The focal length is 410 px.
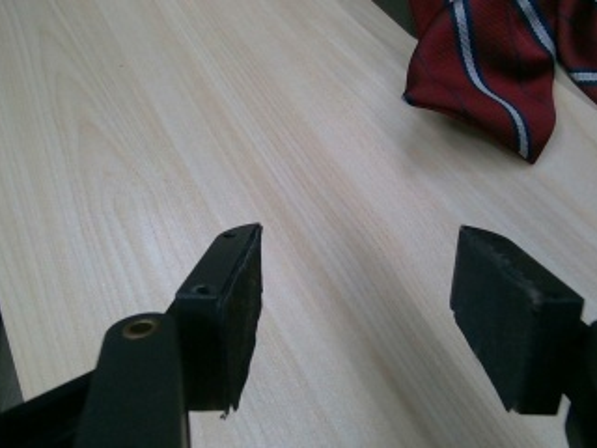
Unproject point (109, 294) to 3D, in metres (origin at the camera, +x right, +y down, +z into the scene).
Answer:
(-0.083, 0.031, 0.183)

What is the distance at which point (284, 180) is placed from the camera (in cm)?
18.1

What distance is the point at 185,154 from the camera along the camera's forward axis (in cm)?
19.8

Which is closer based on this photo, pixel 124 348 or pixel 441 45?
pixel 124 348

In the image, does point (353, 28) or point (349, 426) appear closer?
point (349, 426)

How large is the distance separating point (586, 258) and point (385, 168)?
0.083m

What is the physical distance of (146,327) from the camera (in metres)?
0.070

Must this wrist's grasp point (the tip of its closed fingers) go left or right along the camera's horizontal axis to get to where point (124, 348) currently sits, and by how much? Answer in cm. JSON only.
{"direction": "left", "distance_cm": 4.2}

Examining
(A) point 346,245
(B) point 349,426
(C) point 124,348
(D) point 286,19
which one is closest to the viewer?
(C) point 124,348

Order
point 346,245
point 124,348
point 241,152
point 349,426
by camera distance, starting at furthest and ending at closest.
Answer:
point 241,152 > point 346,245 > point 349,426 > point 124,348

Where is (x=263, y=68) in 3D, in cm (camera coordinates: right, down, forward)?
(-1.7, -7.8, 20.4)

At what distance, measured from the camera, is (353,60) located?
0.637 feet

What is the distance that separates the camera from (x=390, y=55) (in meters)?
0.190

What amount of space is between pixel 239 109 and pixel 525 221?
0.449 feet

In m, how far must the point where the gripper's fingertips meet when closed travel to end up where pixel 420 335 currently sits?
0.059

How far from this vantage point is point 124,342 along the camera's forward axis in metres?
0.067

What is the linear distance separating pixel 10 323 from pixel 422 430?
0.599 feet

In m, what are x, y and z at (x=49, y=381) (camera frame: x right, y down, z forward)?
(-0.105, 0.066, 0.175)

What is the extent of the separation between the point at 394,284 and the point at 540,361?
0.290 feet

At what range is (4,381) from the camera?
255mm

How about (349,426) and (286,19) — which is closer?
(349,426)

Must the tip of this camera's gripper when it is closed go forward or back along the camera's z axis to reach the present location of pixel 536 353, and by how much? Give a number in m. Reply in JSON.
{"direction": "back", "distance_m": 0.044}

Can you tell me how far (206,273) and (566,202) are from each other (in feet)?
0.464

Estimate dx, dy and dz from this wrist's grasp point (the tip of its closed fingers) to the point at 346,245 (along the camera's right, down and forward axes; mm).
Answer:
(5, 2, 53)

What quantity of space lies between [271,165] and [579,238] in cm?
12.8

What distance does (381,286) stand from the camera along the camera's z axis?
15.7cm

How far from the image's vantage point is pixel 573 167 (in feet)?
0.506
